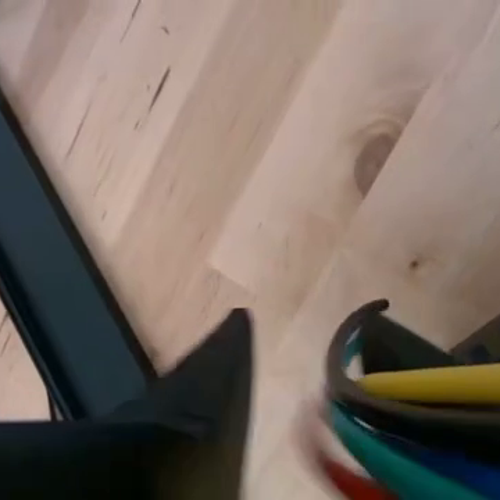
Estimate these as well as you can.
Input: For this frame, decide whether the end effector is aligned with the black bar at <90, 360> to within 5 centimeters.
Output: no
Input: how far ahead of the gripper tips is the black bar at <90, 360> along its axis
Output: 81 millimeters
